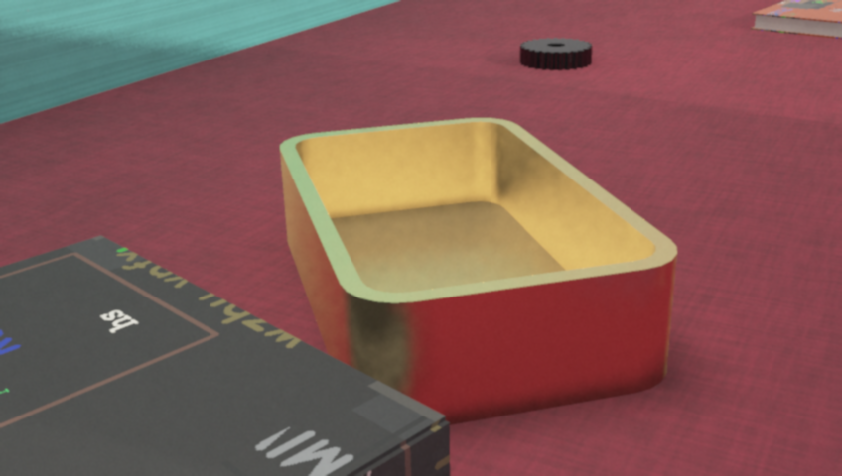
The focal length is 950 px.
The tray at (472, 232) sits 29.1 cm from the camera.
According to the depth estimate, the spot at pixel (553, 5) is 68.9 cm from the camera.
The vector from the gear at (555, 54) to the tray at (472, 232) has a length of 23.3 cm.
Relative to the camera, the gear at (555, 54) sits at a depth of 49.7 cm.
